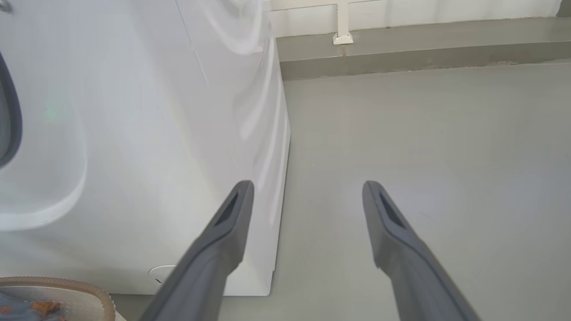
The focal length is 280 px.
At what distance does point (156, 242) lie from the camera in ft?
1.044

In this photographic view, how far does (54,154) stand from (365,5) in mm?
1001

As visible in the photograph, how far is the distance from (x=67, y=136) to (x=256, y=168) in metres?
0.204

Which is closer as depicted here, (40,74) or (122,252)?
(40,74)

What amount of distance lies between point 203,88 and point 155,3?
7.2cm

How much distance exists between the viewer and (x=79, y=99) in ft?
0.623

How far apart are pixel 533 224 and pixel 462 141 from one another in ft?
0.760

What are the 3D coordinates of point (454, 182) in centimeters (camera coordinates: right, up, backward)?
(33.8, -4.4, -53.3)

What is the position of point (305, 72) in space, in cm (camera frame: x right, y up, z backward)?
(7.1, 30.4, -92.8)

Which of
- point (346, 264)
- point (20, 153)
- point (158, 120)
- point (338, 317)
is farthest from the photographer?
point (346, 264)

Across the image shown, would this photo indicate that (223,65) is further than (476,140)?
No

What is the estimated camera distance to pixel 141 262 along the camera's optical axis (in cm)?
35.7

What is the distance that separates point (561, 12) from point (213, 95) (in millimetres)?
1358

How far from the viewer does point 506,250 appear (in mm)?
417

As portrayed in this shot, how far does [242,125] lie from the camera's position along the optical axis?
1.033ft

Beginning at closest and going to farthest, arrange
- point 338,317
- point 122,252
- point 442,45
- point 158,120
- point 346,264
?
1. point 158,120
2. point 122,252
3. point 338,317
4. point 346,264
5. point 442,45

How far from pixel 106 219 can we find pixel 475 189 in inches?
23.34

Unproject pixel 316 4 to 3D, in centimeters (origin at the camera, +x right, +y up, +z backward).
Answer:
(9.8, 48.2, -81.4)

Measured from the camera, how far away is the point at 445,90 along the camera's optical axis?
788 mm

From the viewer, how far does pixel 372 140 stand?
0.669 meters

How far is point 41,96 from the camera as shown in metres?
0.212

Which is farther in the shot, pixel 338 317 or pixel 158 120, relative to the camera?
pixel 338 317

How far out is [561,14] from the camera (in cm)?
89.6
